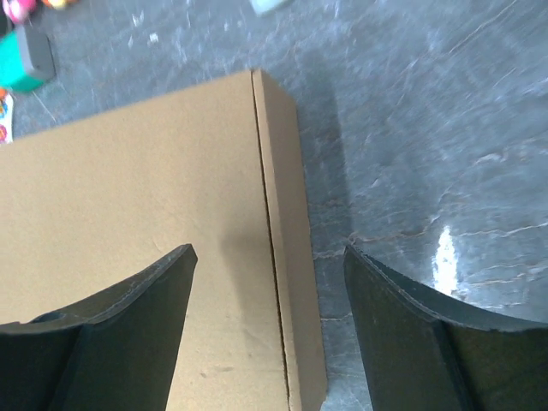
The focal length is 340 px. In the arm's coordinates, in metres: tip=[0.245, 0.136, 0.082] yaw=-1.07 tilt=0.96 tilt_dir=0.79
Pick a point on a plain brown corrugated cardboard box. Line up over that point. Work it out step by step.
Plain brown corrugated cardboard box: at (197, 166)
Going straight down, the gripper lands at: (277, 250)
Error right in the picture ≈ -0.042 m
Error up in the picture ≈ 0.042 m
Picture right, in the arm's axes = (cos(yaw), sin(yaw)) = (cos(-1.07), sin(-1.07)) = (0.480, -0.877)
Picture up, in the arm's axes = (-sin(yaw), cos(yaw)) = (0.877, 0.480)
Move = error right × picture right + error up × picture up = -0.042 × (0.480, -0.877) + 0.042 × (0.877, 0.480) = (0.017, 0.057) m
Target = tip + move = (0.245, 0.136) + (0.017, 0.057) = (0.262, 0.193) m
Length of the move = √(0.017² + 0.057²) = 0.059 m
Lined up before the move (within 0.02 m)? 0.059 ≥ 0.02, so no
